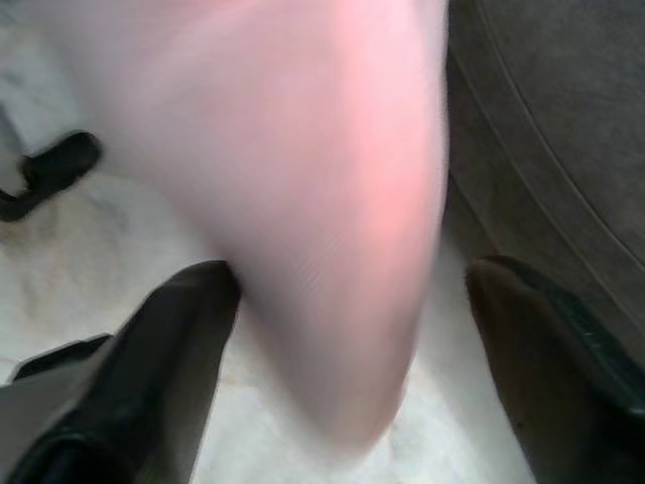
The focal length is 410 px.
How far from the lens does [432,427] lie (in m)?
0.722

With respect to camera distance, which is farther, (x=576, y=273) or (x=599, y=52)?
(x=576, y=273)

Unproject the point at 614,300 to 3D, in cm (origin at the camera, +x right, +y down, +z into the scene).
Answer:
(30.1, 7.1, 41.4)

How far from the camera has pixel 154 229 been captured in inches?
25.97

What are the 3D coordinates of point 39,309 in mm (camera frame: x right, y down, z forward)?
(-443, 121, 634)

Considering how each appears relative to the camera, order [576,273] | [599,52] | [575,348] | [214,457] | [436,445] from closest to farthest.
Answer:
[575,348]
[599,52]
[576,273]
[214,457]
[436,445]

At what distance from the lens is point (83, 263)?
642 mm

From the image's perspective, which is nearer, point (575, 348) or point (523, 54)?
point (575, 348)

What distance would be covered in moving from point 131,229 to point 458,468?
70.0 centimetres

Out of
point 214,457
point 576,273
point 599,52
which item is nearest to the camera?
point 599,52

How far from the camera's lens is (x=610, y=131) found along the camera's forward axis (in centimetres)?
36.2

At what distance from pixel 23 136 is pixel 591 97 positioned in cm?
78.3

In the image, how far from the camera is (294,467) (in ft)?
2.050

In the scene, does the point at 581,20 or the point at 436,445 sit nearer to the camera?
the point at 581,20

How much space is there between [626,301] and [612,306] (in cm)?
1.5

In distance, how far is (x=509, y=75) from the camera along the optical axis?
0.386m

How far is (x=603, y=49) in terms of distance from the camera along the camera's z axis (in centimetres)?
35.5

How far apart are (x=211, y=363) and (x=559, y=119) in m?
0.405

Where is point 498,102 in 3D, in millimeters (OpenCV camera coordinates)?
(176, -129, 403)

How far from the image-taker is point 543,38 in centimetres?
36.5

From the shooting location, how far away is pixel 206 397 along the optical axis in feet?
0.259

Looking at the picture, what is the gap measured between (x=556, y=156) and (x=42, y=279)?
2.388 feet

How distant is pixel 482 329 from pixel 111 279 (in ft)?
2.170
